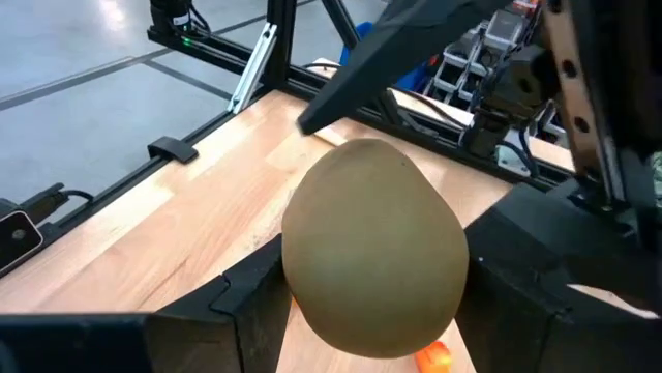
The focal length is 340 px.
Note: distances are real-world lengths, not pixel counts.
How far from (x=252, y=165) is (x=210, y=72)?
7.085ft

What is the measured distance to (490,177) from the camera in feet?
1.688

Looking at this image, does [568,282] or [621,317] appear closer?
[621,317]

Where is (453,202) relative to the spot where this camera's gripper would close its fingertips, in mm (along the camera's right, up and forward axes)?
(155, -2, 347)

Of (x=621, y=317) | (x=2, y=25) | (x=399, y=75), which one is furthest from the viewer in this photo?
(x=2, y=25)

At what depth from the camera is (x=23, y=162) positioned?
144.0 centimetres

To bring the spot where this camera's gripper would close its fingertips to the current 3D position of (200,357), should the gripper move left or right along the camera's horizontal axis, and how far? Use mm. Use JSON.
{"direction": "left", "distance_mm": 29}

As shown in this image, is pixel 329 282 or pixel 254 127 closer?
pixel 329 282

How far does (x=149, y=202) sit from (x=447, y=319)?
365 mm

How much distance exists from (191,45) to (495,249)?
66.5cm

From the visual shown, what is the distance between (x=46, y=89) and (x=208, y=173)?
2091 mm

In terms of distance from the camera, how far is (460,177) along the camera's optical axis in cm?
50.1

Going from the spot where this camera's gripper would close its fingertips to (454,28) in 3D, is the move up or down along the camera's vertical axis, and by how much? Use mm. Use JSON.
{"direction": "up", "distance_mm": 57}

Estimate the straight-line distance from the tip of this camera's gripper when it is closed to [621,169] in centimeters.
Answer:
9.2

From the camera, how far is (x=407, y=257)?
0.069m

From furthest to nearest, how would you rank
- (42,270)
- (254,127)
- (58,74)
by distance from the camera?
(58,74)
(254,127)
(42,270)

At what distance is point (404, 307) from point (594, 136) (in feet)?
0.303

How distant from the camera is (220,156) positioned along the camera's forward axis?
0.437 metres

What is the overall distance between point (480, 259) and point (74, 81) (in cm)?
250.1

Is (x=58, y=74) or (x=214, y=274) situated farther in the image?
(x=58, y=74)

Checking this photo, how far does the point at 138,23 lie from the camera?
2.667m

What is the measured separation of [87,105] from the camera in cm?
180.5

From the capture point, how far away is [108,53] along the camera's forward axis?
224.6 centimetres

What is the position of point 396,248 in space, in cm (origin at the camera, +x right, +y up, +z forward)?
(1.3, -1.2, 6.9)

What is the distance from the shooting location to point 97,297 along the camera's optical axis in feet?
0.919

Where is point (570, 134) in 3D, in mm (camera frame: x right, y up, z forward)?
(87, 20, 121)

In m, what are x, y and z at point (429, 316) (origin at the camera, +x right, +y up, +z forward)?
(0.021, -0.028, 0.071)
